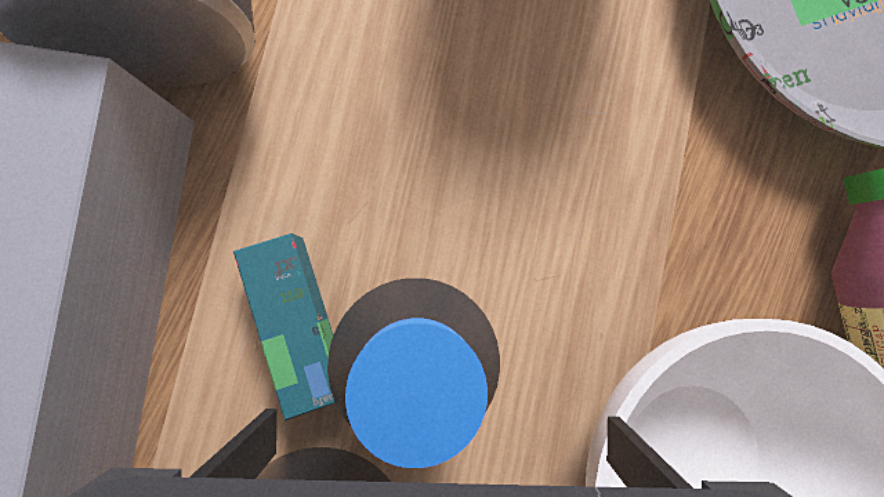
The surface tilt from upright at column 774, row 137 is 90 degrees.
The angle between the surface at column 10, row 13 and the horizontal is 90 degrees.
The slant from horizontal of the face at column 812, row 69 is 0 degrees.
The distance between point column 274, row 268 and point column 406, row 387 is 11.0 cm.
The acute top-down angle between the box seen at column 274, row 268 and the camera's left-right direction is 72 degrees.
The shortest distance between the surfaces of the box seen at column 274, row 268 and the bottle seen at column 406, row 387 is 1.0 cm.
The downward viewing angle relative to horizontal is 84 degrees.
